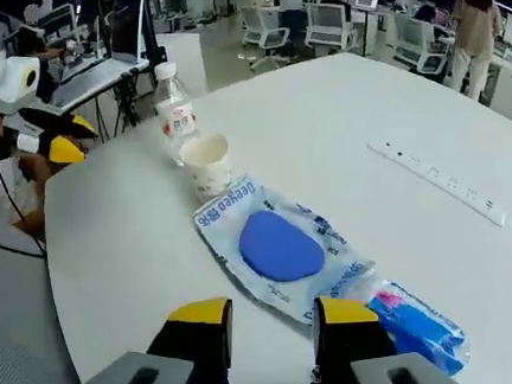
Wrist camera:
### Swinging the camera left or right: which one points it more at the bottle at pixel (x=172, y=94)?
left

### If a pan meant to centre the white power strip went the wrong way, which edge of the view would the white power strip drift toward, right or left?
right

### In a horizontally flipped copy of this photo, which side would the cup be on compared with the white power strip, right or left?
right

### If this photo were flipped top-to-bottom, on which side of centre would the bottle at pixel (x=172, y=94) be: left or right?
left

### If the image is read out row by row starting from the top, is the white power strip reached before the bottle at pixel (x=172, y=94)?
no

### Turn the image a quarter turn anticlockwise: which of the cup or the bottle at pixel (x=172, y=94) is then nearer the right-hand edge?
the cup

